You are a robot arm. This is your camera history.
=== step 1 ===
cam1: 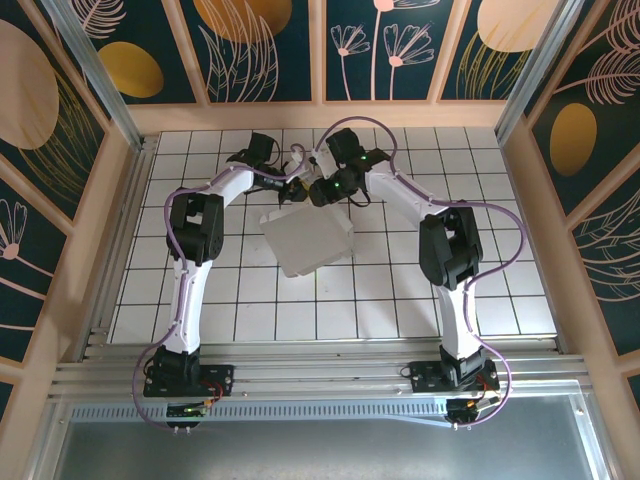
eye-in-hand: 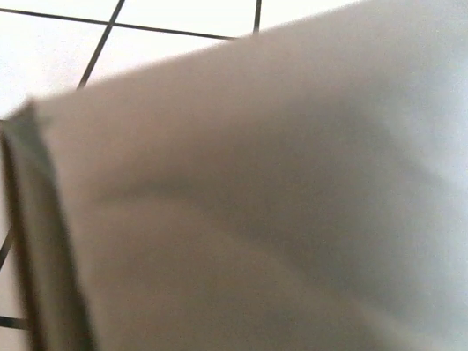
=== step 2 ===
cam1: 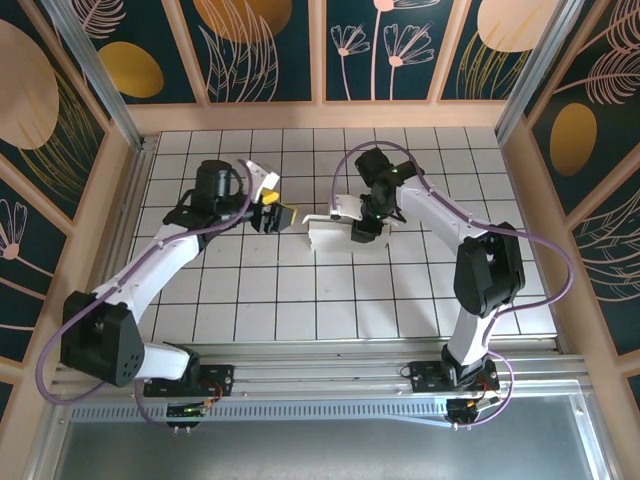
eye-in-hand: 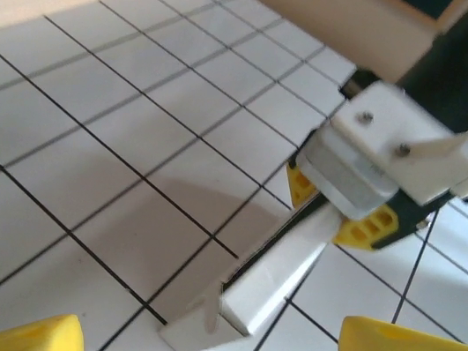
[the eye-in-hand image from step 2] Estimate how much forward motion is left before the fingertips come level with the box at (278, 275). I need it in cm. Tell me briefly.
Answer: Approximately 9.4 centimeters.
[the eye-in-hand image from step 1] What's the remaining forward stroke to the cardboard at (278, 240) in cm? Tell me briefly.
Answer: Roughly 6.6 centimeters ahead of the tips.
